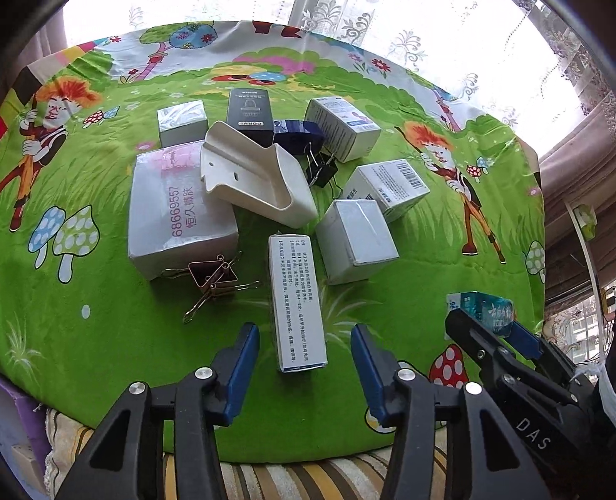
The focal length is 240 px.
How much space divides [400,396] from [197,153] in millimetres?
176

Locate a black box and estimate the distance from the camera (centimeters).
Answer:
(248, 110), 16.5 centimeters

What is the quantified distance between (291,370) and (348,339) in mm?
58

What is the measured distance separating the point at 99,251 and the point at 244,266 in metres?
0.114

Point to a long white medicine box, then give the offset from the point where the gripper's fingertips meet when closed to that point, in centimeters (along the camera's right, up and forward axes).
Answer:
(297, 302), offset (-0.3, 1.6, -1.2)

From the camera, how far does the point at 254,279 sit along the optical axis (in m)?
0.151

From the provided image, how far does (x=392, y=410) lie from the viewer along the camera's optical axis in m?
0.063

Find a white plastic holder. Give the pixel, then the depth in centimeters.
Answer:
(256, 177), 15.9 centimeters

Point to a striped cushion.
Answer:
(293,477)

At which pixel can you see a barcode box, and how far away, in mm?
[389,189], 159 mm

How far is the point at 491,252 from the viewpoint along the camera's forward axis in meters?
0.239

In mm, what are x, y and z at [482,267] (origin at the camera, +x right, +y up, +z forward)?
(210, -2, 221)

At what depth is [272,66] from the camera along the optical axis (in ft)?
0.959

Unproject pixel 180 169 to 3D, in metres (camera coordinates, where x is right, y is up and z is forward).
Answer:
(-0.080, 0.062, 0.130)

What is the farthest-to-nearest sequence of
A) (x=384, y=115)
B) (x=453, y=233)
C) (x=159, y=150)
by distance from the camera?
(x=384, y=115), (x=453, y=233), (x=159, y=150)

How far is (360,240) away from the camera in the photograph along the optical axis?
13.4cm

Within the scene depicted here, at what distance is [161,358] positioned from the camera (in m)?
0.117

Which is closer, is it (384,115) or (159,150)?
(159,150)

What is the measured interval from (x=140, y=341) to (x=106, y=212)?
107 millimetres

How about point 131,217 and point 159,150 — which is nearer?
point 131,217

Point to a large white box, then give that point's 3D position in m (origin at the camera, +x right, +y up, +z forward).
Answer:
(179, 208), at (-0.071, 0.033, 0.120)

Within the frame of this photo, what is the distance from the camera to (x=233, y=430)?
11.2 centimetres

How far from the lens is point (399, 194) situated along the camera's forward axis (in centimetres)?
16.0
